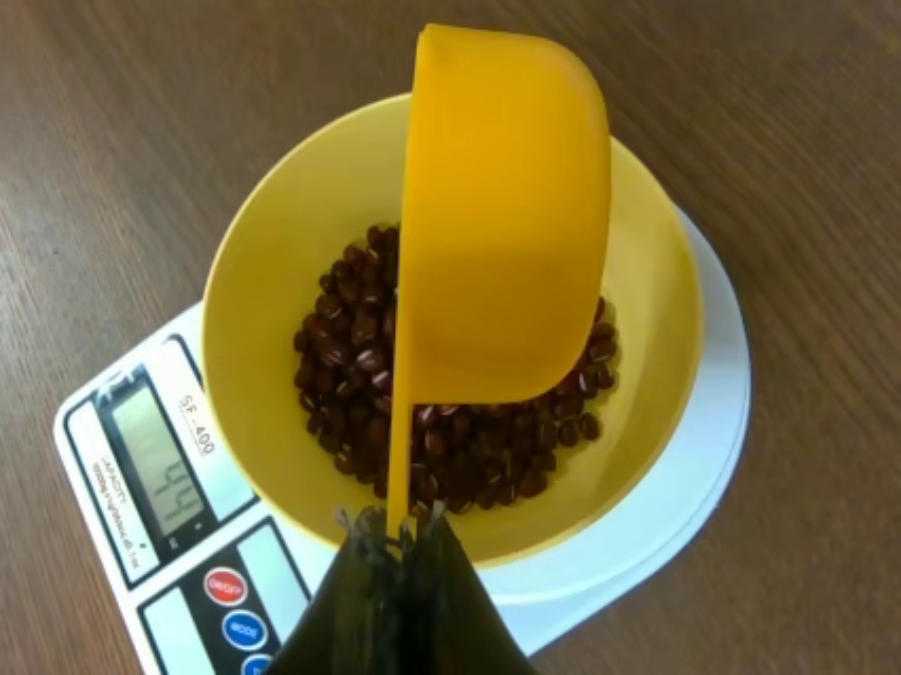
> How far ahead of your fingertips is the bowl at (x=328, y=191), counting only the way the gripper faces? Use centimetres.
11.9 centimetres.
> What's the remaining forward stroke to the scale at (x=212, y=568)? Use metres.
0.089 metres.
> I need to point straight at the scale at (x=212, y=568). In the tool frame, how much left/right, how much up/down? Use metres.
0.063 metres left; 0.098 metres down.
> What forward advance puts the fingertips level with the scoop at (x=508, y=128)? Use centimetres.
4.1 centimetres.
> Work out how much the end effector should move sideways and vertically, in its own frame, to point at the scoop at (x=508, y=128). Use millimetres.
16 millimetres right; 49 millimetres up.
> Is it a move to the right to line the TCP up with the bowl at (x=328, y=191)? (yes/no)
No.
